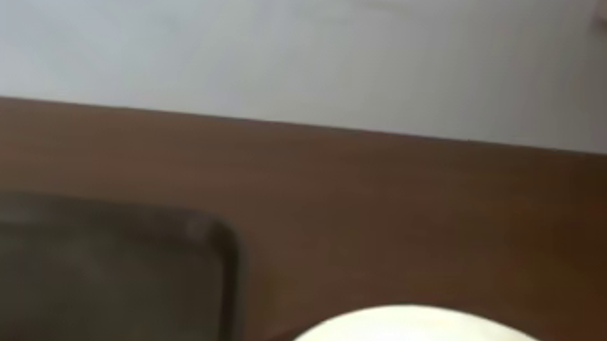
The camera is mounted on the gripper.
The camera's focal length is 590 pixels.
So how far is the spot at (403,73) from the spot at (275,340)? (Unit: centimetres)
36.1

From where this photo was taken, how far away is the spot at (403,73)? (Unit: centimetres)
62.2

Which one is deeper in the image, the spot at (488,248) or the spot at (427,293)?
spot at (488,248)

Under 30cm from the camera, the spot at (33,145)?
no

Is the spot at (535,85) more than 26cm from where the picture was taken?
yes

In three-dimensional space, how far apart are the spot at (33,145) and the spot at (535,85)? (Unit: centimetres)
50.0

